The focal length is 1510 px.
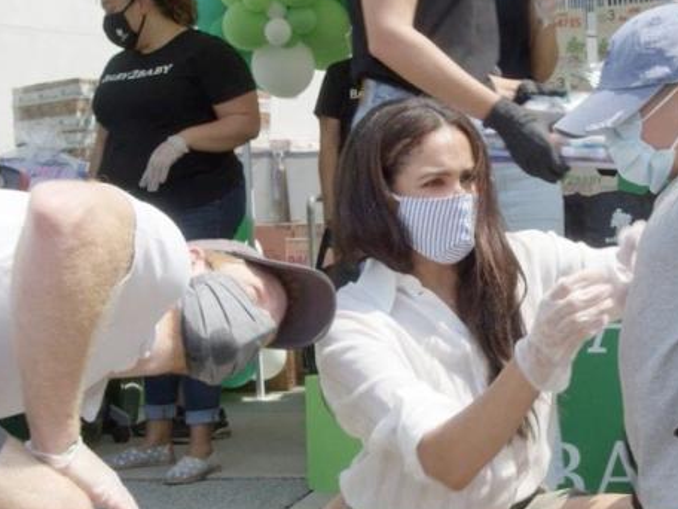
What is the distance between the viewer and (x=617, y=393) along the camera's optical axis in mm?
4006

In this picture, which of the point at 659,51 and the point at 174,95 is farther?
the point at 174,95

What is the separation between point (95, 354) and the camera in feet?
7.60

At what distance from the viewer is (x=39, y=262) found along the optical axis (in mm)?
2068

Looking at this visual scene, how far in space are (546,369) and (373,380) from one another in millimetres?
387

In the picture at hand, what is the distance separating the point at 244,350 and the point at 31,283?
0.42 metres

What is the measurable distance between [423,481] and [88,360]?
78 centimetres

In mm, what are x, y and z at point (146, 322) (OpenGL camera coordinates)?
(-291, -103, -2320)

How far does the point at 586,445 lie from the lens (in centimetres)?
405

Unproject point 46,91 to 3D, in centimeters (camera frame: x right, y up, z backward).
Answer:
(-196, 110, -1037)

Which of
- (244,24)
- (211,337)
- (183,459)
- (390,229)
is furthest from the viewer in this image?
(244,24)

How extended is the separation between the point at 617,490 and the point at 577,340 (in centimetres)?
175

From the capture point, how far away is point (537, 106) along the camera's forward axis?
11.3ft

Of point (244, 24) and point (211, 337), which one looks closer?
point (211, 337)

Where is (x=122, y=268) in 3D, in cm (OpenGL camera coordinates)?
(-30, -2, -216)

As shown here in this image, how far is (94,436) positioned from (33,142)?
4.45 meters

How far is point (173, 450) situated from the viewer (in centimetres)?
572

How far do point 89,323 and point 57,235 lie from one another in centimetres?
14

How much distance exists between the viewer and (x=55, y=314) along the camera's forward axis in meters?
2.08

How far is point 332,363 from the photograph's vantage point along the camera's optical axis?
2.75 metres

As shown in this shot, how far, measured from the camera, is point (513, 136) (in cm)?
318

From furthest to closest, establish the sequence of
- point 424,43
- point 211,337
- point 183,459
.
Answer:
point 183,459
point 424,43
point 211,337
